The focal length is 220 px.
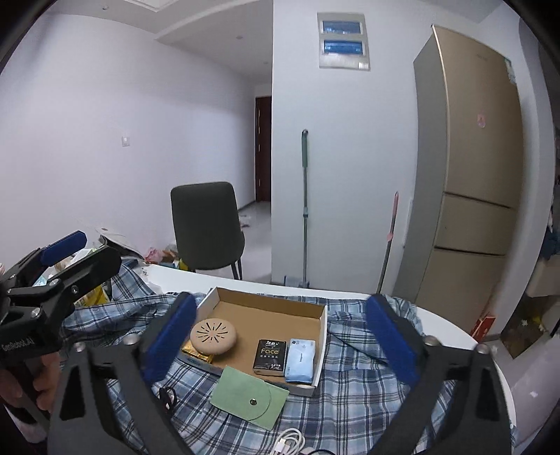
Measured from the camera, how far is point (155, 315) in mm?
357

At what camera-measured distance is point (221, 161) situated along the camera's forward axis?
3.014 metres

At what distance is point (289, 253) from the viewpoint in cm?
158.2

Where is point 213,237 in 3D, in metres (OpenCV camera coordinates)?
(-0.371, 0.022, 1.176)

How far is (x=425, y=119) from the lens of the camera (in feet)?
2.802

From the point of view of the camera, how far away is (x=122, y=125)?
51.26 inches

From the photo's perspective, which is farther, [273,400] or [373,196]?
[373,196]

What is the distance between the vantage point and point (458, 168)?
63.3 cm

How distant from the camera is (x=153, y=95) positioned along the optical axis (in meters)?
1.511

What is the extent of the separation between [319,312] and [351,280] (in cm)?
120.5

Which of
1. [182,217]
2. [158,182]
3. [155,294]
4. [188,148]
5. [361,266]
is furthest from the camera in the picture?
[188,148]

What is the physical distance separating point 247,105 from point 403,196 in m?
3.419

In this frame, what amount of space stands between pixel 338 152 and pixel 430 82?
2.405 ft

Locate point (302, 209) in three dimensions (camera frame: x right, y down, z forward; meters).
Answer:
(0.155, -0.161, 1.434)

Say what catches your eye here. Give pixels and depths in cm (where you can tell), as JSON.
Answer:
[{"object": "green snap pouch", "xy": [249, 396], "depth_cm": 22.7}, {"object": "fridge", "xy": [469, 175]}, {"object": "light blue tissue pack", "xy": [300, 361], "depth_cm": 28.8}, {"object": "black tissue pack", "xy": [271, 354], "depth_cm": 30.9}, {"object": "shallow cardboard box", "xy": [270, 303], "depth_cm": 42.6}, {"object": "blue plaid shirt", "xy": [354, 354], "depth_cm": 32.8}]

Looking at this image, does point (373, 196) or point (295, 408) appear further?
point (373, 196)

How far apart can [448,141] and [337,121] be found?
2.348 ft

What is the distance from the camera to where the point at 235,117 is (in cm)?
316.4
